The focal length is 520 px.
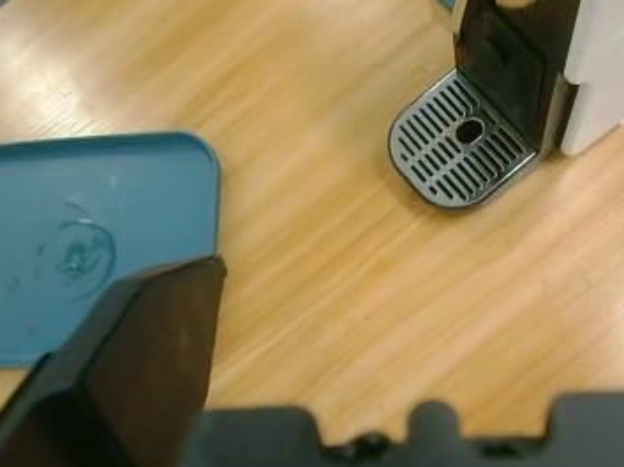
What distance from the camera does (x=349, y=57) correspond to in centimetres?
41.3

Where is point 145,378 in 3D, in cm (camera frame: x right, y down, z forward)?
(-2.7, 2.4, 9.2)

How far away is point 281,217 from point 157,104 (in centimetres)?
14.0

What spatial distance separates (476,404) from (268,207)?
0.20m

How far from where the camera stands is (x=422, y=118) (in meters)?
0.35

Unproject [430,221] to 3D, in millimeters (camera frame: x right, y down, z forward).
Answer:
(81, -9, 358)

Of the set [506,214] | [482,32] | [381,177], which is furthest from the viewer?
[381,177]

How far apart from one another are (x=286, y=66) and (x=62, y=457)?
38.3cm

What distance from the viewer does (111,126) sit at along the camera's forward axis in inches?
18.01

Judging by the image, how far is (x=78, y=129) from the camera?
46.5cm

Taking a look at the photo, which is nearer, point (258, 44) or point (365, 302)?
point (365, 302)

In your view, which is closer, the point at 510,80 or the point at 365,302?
the point at 510,80

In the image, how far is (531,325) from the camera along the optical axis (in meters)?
0.32

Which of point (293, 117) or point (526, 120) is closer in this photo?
point (526, 120)

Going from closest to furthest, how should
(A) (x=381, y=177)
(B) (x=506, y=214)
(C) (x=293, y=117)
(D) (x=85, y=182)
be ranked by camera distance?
(B) (x=506, y=214) < (A) (x=381, y=177) < (C) (x=293, y=117) < (D) (x=85, y=182)

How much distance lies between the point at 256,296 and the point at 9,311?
18.8 cm

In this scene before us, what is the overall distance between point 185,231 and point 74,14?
223mm

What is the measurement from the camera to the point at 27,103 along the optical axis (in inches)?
19.20

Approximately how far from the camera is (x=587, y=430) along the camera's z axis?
48 millimetres

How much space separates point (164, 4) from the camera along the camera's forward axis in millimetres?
476

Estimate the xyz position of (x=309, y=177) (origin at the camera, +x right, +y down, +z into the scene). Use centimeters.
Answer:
(-0.1, -4.0, 39.5)

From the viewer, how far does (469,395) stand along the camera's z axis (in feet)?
1.04

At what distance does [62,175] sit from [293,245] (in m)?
0.19
